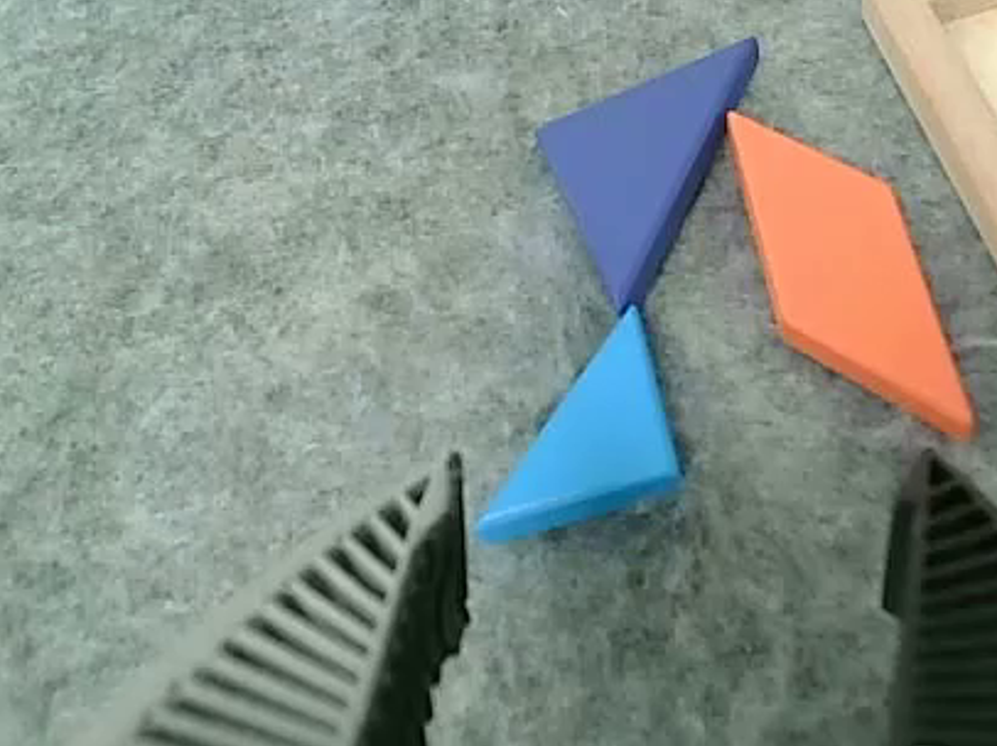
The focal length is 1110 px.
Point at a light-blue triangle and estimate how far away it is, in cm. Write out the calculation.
Pixel: (593, 438)
Endpoints: (550, 418), (657, 495)
Apparent size = sqrt((657 - 550)^2 + (495 - 418)^2) = 132 px
Physical size: about 2.2 cm
Depth = focal length * physical size / apparent size = 1110 * 2.2 / 132 = 18.5 cm
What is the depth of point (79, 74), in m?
0.26
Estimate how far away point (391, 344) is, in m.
0.21
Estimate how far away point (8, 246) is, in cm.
23.7
